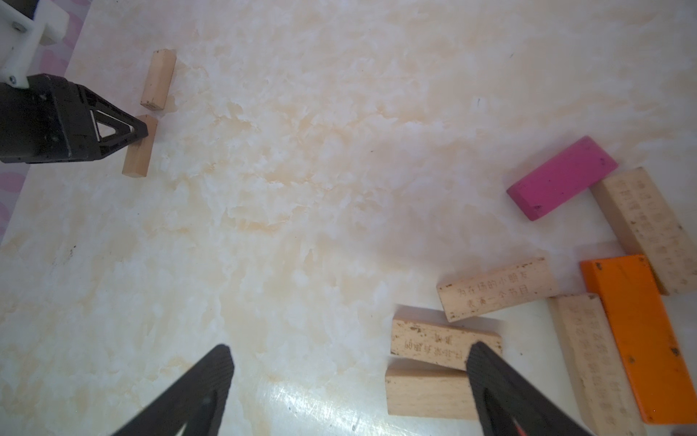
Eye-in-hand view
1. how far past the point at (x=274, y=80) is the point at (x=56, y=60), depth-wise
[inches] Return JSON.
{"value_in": 6.2}
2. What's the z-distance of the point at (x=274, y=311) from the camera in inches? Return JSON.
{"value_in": 9.2}
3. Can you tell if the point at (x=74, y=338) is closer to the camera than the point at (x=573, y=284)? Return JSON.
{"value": false}
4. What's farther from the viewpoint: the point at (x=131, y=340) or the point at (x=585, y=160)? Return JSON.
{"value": "point at (x=131, y=340)"}
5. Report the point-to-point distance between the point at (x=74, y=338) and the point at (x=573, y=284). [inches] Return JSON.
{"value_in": 20.4}
